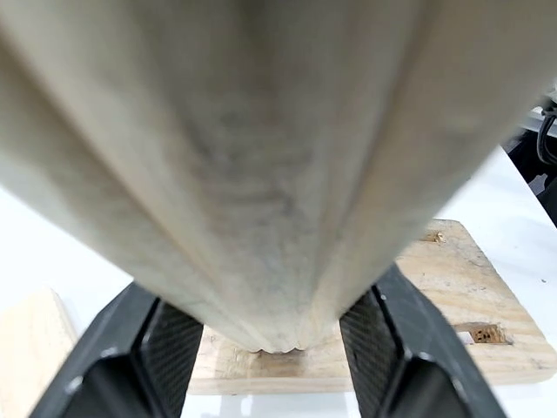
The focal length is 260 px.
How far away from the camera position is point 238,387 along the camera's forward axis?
109mm

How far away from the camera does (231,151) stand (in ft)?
0.11

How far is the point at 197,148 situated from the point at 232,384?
0.352 feet

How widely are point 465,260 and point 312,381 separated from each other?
118 millimetres

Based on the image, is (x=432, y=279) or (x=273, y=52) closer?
(x=273, y=52)

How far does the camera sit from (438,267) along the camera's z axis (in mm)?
153

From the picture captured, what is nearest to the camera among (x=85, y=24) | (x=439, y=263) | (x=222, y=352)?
(x=85, y=24)

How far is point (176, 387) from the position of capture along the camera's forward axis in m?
0.07

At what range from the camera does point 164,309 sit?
0.204 feet

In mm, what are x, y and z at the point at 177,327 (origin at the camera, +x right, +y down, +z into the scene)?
(-26, 26, 67)

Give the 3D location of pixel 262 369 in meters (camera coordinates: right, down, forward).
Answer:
(-0.007, 0.060, 0.108)

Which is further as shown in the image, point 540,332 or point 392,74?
point 540,332

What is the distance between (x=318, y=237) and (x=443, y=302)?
13.0 centimetres

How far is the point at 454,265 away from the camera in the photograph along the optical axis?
6.09 inches

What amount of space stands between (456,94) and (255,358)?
111 millimetres

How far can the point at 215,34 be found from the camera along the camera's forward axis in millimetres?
26

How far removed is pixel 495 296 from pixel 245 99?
6.81 inches

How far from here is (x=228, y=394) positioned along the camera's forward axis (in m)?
0.12

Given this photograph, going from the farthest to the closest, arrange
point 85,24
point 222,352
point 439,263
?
point 439,263
point 222,352
point 85,24

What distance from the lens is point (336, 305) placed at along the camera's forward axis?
0.07 m

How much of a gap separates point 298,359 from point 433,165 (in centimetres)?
10.0

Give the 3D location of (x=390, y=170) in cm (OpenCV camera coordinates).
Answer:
(1.5, -0.7, 3.6)

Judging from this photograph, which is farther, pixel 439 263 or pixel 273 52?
pixel 439 263
